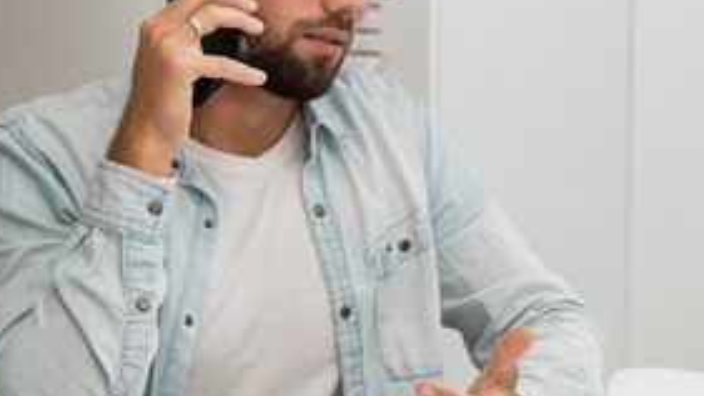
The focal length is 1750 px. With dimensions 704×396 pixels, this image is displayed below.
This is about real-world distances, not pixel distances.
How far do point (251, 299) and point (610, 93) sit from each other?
1315 millimetres

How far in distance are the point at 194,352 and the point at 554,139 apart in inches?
53.6

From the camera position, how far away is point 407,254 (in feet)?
6.09

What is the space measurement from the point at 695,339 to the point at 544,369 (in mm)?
1309

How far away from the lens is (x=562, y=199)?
2.99 m

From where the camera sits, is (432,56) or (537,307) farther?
(432,56)

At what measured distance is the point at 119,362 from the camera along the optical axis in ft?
5.14

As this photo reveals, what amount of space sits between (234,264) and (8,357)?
0.30m

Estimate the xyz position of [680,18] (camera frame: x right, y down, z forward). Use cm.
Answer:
(54, -30, 287)

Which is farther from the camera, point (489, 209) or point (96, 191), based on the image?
point (489, 209)

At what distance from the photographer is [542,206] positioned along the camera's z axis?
2.99 meters

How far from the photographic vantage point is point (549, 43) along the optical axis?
296 centimetres

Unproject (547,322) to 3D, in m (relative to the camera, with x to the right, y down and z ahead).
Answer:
(0.20, 0.13, 1.83)

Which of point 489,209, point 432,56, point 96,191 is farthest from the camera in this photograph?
point 432,56

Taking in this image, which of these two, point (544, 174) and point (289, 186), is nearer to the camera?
point (289, 186)

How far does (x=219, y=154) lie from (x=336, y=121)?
0.14m

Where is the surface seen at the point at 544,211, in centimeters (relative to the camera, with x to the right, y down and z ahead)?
(33, 2, 299)

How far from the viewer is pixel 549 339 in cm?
177

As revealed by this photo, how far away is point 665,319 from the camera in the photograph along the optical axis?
9.67 ft

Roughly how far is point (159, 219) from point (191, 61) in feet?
0.50

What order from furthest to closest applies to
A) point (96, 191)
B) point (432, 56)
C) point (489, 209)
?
point (432, 56) > point (489, 209) > point (96, 191)

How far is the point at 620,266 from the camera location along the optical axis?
9.73 ft

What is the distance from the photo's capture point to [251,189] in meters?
1.82
